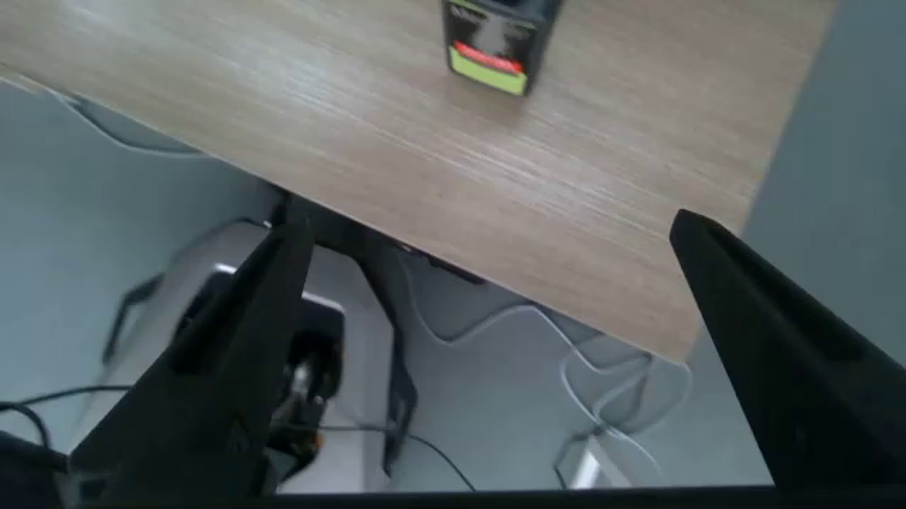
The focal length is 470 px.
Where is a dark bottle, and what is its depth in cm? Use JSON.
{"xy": [494, 34], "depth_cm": 26.5}
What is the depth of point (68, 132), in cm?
107.7
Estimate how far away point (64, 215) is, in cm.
105.0
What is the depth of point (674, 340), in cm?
32.5
